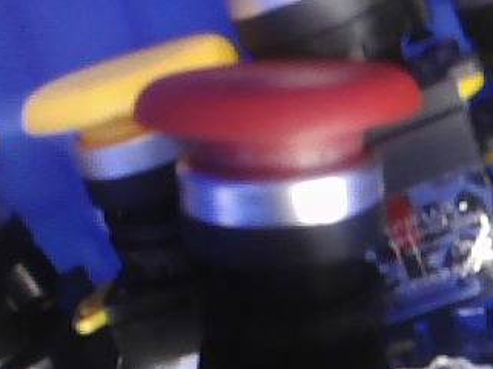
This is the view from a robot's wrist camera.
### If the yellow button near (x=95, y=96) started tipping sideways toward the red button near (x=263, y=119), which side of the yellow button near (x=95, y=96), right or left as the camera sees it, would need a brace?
Right.

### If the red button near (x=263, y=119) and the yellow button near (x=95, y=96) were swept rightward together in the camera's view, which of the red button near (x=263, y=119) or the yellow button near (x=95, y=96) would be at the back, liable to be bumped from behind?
The yellow button.

